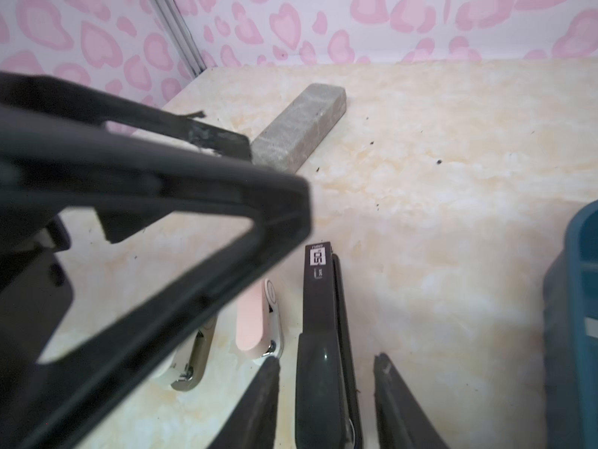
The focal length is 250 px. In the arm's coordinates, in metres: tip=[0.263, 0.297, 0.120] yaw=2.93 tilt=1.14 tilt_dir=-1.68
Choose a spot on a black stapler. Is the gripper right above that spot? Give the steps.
Black stapler: pixel (319, 330)
Where the gripper would land: (345, 390)
Error right in the picture ≈ -0.016 m
Error up in the picture ≈ 0.032 m
Picture right, in the arm's axes = (cos(yaw), sin(yaw)) = (cos(2.93), sin(2.93)) = (-0.978, 0.210)
Picture up, in the arm's axes = (-sin(yaw), cos(yaw)) = (-0.210, -0.978)
Move = error right * picture right + error up * picture up = -0.016 * (-0.978, 0.210) + 0.032 * (-0.210, -0.978) = (0.009, -0.035) m
Goal = tip + move = (0.263, 0.297) + (0.009, -0.035) = (0.272, 0.262) m
Distance to move = sqrt(0.009^2 + (-0.035)^2) = 0.036 m
Lined up (within 0.02 m)? 0.036 >= 0.02, so no
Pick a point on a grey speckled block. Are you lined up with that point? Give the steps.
Grey speckled block: pixel (301, 128)
Where the gripper would land: (345, 390)
Error right in the picture ≈ -0.045 m
Error up in the picture ≈ 0.279 m
Picture right, in the arm's axes = (cos(yaw), sin(yaw)) = (cos(2.93), sin(2.93)) = (-0.978, 0.210)
Picture up, in the arm's axes = (-sin(yaw), cos(yaw)) = (-0.210, -0.978)
Move = error right * picture right + error up * picture up = -0.045 * (-0.978, 0.210) + 0.279 * (-0.210, -0.978) = (-0.015, -0.282) m
Goal = tip + move = (0.263, 0.297) + (-0.015, -0.282) = (0.248, 0.015) m
Distance to move = sqrt((-0.015)^2 + (-0.282)^2) = 0.282 m
Lined up (within 0.02 m)? 0.282 >= 0.02, so no
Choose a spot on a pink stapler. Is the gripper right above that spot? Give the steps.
Pink stapler: pixel (253, 323)
Where the gripper would land: (345, 390)
Error right in the picture ≈ -0.071 m
Error up in the picture ≈ 0.045 m
Picture right, in the arm's axes = (cos(yaw), sin(yaw)) = (cos(2.93), sin(2.93)) = (-0.978, 0.210)
Picture up, in the arm's axes = (-sin(yaw), cos(yaw)) = (-0.210, -0.978)
Move = error right * picture right + error up * picture up = -0.071 * (-0.978, 0.210) + 0.045 * (-0.210, -0.978) = (0.060, -0.059) m
Goal = tip + move = (0.263, 0.297) + (0.060, -0.059) = (0.323, 0.238) m
Distance to move = sqrt(0.060^2 + (-0.059)^2) = 0.084 m
Lined up (within 0.02 m)? 0.084 >= 0.02, so no
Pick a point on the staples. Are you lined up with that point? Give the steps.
Staples: pixel (597, 328)
Where the gripper would land: (345, 390)
Error right in the picture ≈ 0.169 m
Error up in the picture ≈ 0.034 m
Picture right, in the arm's axes = (cos(yaw), sin(yaw)) = (cos(2.93), sin(2.93)) = (-0.978, 0.210)
Picture up, in the arm's axes = (-sin(yaw), cos(yaw)) = (-0.210, -0.978)
Move = error right * picture right + error up * picture up = 0.169 * (-0.978, 0.210) + 0.034 * (-0.210, -0.978) = (-0.172, 0.002) m
Goal = tip + move = (0.263, 0.297) + (-0.172, 0.002) = (0.091, 0.299) m
Distance to move = sqrt((-0.172)^2 + 0.002^2) = 0.172 m
Lined up (within 0.02 m)? 0.172 >= 0.02, so no
